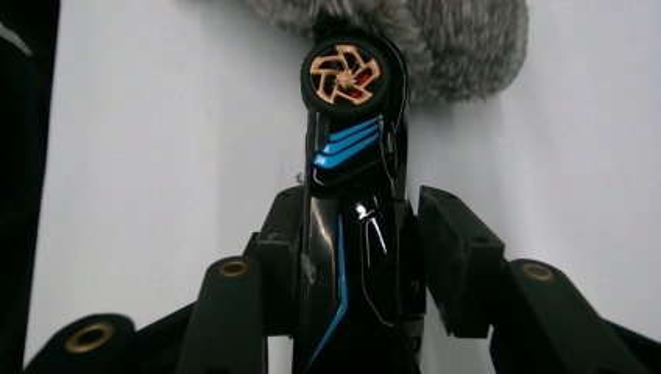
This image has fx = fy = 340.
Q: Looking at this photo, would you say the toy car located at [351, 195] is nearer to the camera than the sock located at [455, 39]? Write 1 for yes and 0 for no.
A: 1
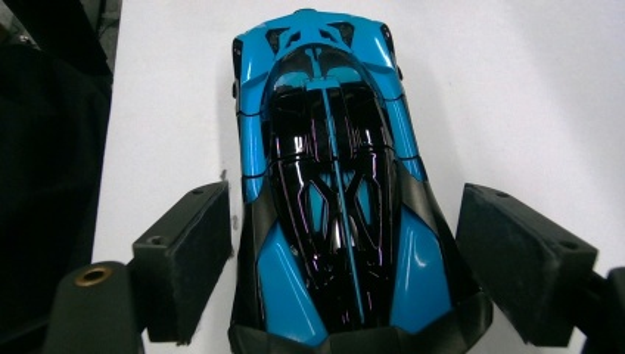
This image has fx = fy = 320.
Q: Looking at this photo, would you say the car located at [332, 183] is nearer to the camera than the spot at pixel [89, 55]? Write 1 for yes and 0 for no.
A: 1
